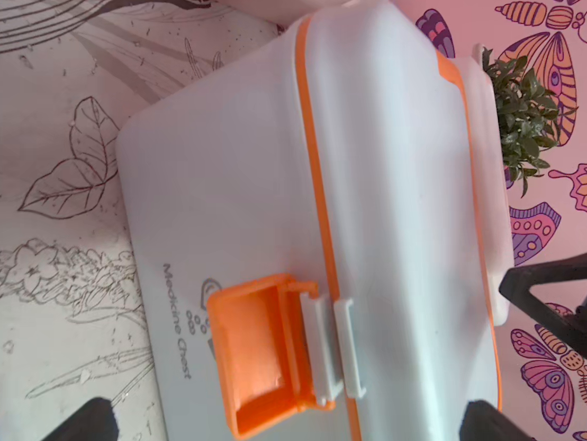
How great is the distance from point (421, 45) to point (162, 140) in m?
0.116

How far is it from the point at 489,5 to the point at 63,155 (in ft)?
2.209

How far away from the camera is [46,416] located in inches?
6.25

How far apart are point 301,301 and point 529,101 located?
0.432 m

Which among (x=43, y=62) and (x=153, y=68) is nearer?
(x=43, y=62)

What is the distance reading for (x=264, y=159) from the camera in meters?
0.132

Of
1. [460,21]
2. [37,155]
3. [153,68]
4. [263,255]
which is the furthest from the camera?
[460,21]

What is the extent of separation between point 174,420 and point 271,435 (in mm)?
72

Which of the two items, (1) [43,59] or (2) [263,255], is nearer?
(2) [263,255]

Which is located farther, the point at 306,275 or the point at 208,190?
the point at 208,190

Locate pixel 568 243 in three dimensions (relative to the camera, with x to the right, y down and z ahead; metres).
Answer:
(0.442, 0.034, 0.575)

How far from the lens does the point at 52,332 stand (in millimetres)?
164

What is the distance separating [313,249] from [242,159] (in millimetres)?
43

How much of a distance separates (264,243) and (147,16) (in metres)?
0.170

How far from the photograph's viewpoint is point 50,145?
0.169m

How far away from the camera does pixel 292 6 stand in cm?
30.0

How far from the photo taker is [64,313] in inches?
6.64

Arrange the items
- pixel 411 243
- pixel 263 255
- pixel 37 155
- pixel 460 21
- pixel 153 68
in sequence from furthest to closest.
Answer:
pixel 460 21 → pixel 153 68 → pixel 37 155 → pixel 263 255 → pixel 411 243

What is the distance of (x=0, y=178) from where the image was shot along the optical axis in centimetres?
15.2

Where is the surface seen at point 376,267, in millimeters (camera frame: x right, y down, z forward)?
(27, 14, 116)

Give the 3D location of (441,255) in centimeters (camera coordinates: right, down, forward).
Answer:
(5.5, 1.2, 13.5)

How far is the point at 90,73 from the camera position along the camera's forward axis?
188mm

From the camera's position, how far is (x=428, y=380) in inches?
4.60
